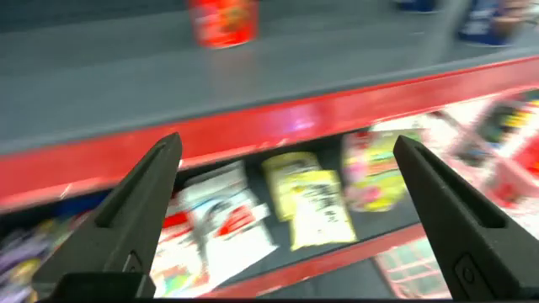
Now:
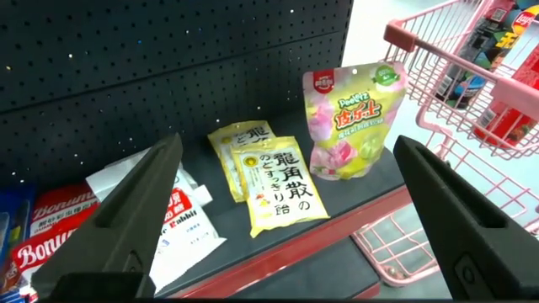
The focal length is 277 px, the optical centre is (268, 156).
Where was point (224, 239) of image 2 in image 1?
[277, 246]
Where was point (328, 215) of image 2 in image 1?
[356, 239]
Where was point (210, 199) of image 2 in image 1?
[269, 214]
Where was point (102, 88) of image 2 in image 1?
hidden
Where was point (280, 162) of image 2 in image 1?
[321, 192]
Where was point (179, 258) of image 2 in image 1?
[243, 257]
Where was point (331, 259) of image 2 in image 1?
[352, 272]
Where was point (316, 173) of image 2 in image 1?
[349, 205]
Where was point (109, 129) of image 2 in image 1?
hidden
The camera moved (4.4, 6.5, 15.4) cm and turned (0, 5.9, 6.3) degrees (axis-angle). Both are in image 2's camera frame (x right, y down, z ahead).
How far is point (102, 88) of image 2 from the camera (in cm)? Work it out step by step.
Same point in image 1: hidden, so can't triangulate
Estimated depth ≈ 45.1 cm
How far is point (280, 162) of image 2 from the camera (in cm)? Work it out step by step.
Same point in image 1: (321, 192)
Lens distortion: small
Without the rotation = (321, 192) rotated by (0, -5.9, -6.3) degrees = (296, 187)
Shift in y = 187 - 162 = 25 px
Pixels from centre = 187 - 156 = 31 px
Depth = (focal length · move down - pixels from centre · move ahead) / shift = (277 · 6.5 - 31 · 15.4) / 25 = (1800.5 - 477.4) / 25 = 1323.1 / 25 = 52.9 cm
